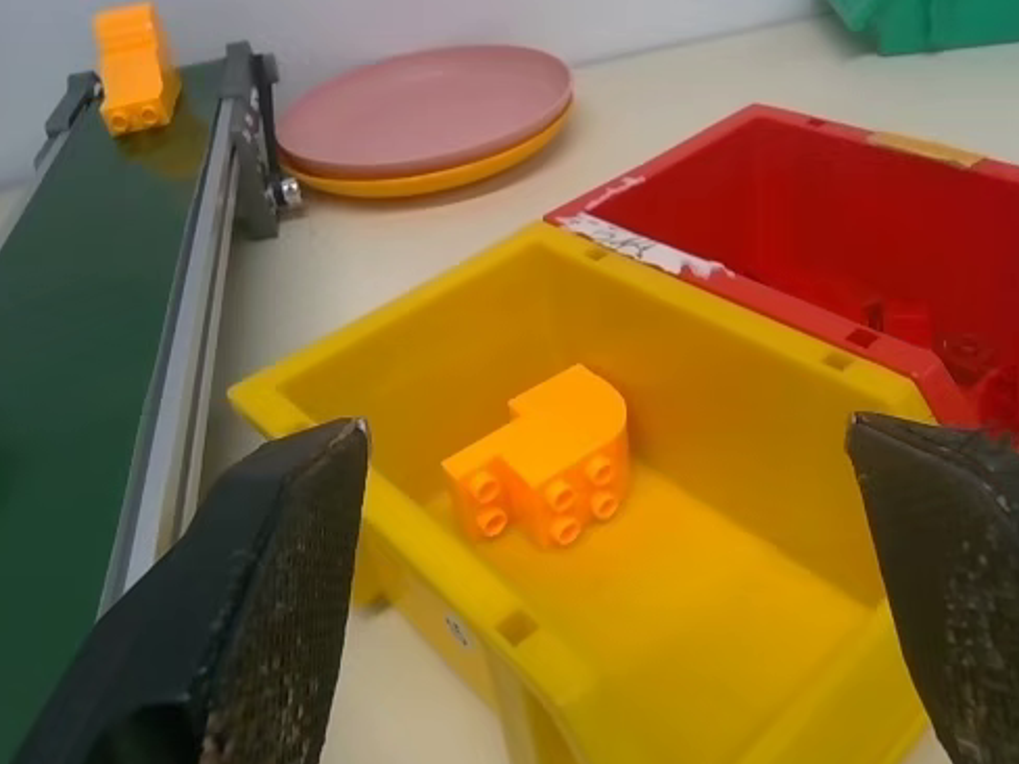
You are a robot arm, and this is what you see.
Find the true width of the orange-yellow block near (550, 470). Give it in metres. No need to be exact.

Approximately 0.06 m.

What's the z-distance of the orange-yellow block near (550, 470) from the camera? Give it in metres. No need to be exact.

The depth is 0.26 m.

